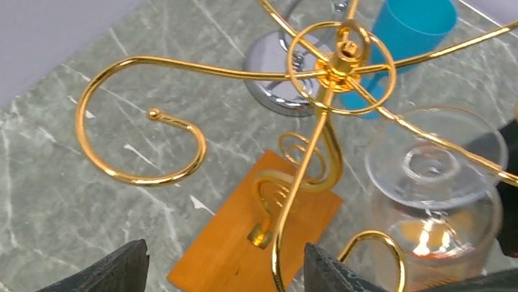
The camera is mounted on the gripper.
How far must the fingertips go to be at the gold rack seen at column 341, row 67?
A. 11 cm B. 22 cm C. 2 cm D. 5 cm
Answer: A
